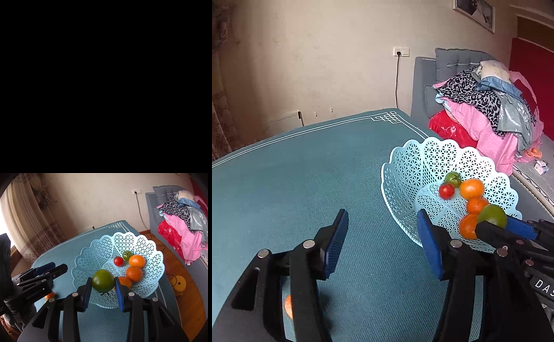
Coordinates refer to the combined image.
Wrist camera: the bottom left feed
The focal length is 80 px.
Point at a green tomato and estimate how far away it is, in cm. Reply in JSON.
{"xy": [103, 280], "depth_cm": 10.1}
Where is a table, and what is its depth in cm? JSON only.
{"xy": [65, 281], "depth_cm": 25.2}
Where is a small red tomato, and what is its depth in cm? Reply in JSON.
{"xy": [118, 261], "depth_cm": 20.2}
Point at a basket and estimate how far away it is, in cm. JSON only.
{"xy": [91, 259], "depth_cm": 23.7}
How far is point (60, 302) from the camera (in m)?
0.066
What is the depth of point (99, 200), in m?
1.046
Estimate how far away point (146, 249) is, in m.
0.192
